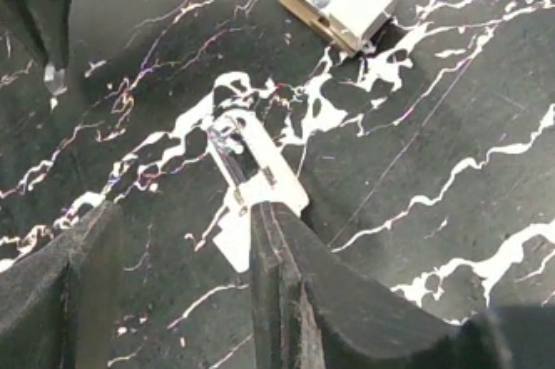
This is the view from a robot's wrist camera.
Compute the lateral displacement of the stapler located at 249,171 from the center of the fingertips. right: 2.2 centimetres
